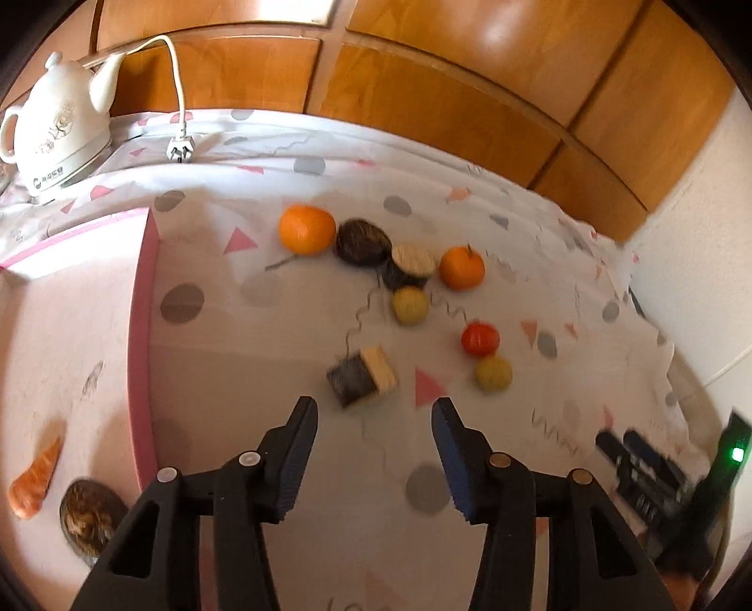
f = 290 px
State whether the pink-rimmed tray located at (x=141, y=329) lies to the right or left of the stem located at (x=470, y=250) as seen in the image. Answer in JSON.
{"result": "left"}
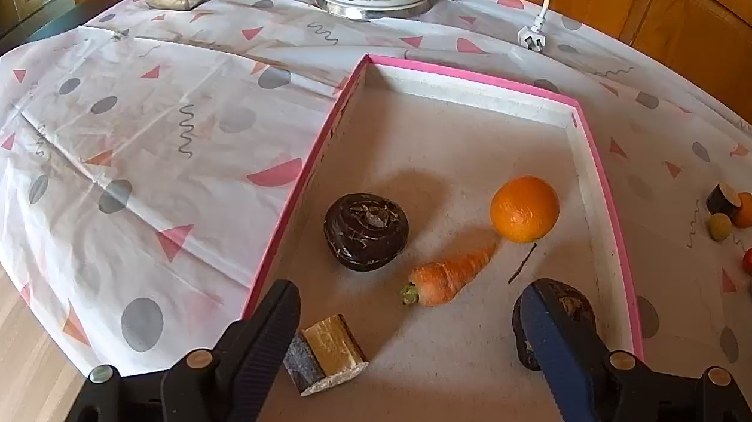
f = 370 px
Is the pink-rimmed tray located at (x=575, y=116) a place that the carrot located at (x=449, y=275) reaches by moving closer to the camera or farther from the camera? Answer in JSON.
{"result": "farther"}
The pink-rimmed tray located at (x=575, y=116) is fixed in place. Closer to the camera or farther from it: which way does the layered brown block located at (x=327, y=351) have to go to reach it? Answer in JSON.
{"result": "farther"}
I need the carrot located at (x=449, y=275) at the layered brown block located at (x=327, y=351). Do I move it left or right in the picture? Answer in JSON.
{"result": "left"}
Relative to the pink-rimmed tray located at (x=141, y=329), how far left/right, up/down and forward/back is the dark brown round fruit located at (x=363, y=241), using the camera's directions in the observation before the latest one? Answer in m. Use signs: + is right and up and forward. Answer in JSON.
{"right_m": 0.117, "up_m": 0.065, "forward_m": 0.089}
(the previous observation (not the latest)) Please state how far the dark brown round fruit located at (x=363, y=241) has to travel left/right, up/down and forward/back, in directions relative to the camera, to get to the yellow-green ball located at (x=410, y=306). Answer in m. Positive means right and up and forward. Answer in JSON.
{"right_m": 0.032, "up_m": -0.049, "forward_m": -0.015}
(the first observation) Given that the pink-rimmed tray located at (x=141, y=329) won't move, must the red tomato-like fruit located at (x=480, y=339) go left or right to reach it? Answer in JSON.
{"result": "left"}
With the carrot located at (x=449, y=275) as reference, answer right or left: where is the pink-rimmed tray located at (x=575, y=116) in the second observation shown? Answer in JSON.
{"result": "right"}
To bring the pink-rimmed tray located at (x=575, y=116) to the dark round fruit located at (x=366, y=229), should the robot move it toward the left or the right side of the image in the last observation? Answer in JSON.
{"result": "left"}
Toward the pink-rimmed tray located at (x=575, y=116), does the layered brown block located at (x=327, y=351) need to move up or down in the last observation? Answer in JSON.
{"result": "up"}
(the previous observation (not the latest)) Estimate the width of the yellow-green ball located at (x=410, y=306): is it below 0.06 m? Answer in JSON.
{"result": true}
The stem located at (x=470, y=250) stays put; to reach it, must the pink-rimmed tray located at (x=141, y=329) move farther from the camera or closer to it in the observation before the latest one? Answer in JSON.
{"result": "farther"}
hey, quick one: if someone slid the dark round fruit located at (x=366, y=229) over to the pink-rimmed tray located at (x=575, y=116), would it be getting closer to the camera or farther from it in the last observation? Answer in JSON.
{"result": "farther"}
